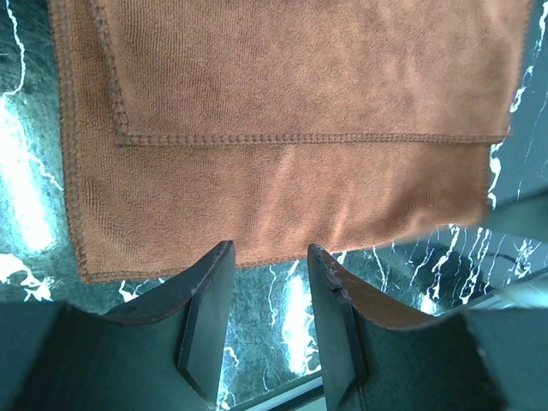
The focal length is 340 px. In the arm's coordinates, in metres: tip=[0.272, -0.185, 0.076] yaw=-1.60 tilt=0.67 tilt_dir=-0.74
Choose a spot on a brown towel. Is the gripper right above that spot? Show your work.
Brown towel: pixel (276, 128)
Spot straight below the gripper: (222, 204)
Gap right in the image: about 0.034 m
Gap up in the image: about 0.044 m
Image right, in the arm's axes = (cos(yaw), sin(yaw)) = (cos(-1.60), sin(-1.60)) = (-0.029, -1.000)
Image up, in the arm's axes = (-sin(yaw), cos(yaw)) = (1.000, -0.029)
Move = gap right * image right + gap up * image up = 0.034 * (-0.029, -1.000) + 0.044 * (1.000, -0.029) = (0.043, -0.035) m
Goal = tip + move = (0.272, -0.185) + (0.043, -0.035) = (0.315, -0.220) m
Distance to move = sqrt(0.043^2 + (-0.035)^2) = 0.055 m
Lined up (within 0.02 m)? 0.055 >= 0.02, so no
